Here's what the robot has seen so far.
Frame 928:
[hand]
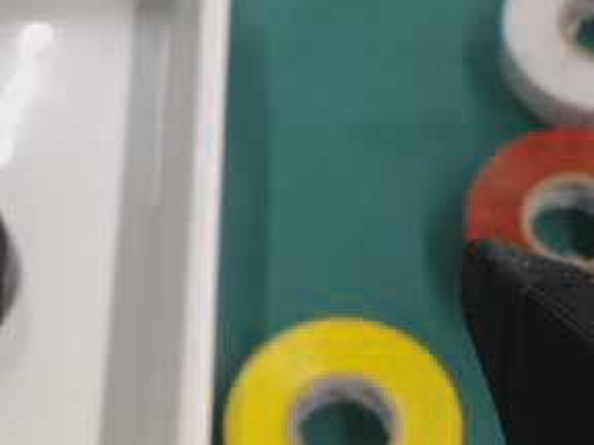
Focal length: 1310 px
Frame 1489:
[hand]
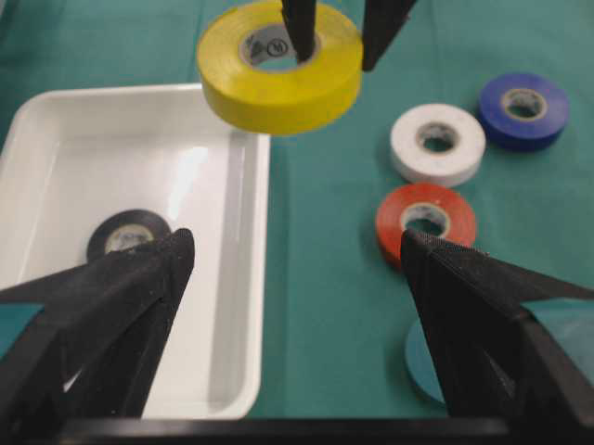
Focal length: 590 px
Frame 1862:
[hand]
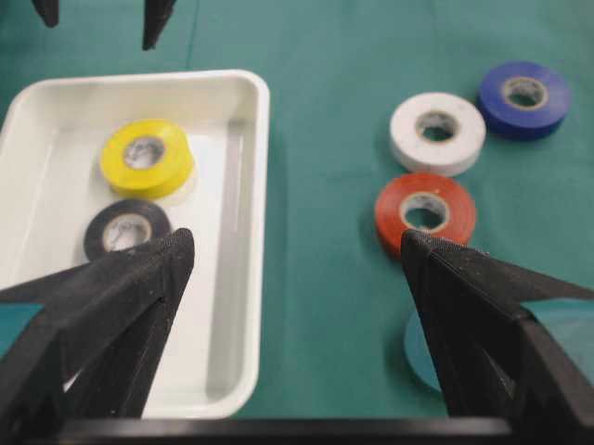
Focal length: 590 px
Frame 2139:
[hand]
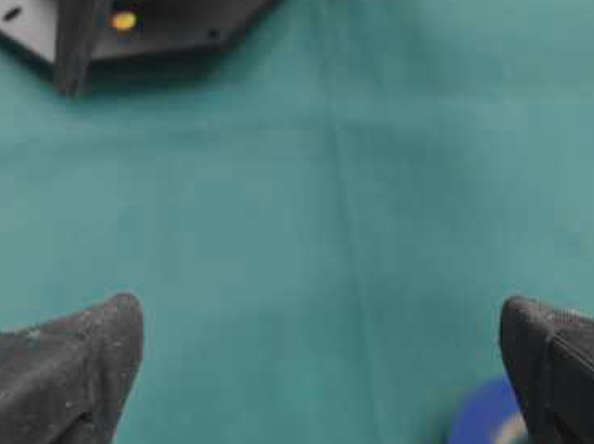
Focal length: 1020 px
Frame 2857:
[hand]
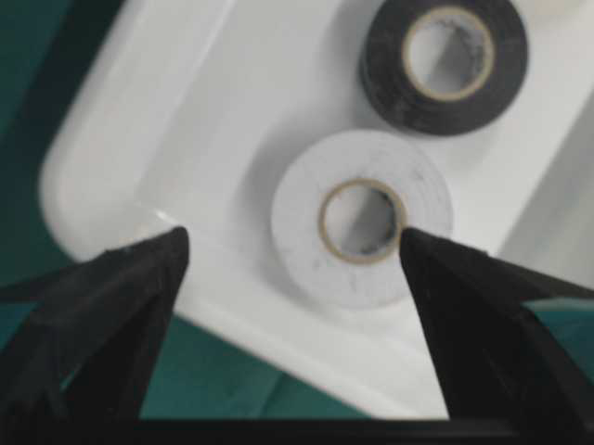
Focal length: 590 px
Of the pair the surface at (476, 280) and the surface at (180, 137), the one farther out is the surface at (180, 137).
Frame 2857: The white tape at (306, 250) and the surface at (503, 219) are nine centimetres apart.
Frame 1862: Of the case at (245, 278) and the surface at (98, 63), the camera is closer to the case at (245, 278).
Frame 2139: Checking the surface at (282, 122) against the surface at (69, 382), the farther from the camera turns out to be the surface at (282, 122).
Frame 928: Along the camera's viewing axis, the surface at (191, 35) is forty-eight centimetres out.
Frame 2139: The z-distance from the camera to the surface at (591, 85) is fifty-four centimetres.
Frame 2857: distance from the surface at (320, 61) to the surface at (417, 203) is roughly seven centimetres
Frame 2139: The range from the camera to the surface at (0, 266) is forty-nine centimetres.
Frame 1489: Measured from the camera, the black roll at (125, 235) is forty-seven centimetres away.
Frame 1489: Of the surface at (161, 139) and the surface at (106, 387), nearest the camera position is the surface at (106, 387).
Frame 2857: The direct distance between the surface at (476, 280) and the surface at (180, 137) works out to seventeen centimetres.
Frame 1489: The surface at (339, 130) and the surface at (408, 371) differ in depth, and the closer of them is the surface at (408, 371).
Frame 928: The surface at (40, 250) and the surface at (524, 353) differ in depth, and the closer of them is the surface at (524, 353).
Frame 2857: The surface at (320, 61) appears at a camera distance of twenty-six centimetres.
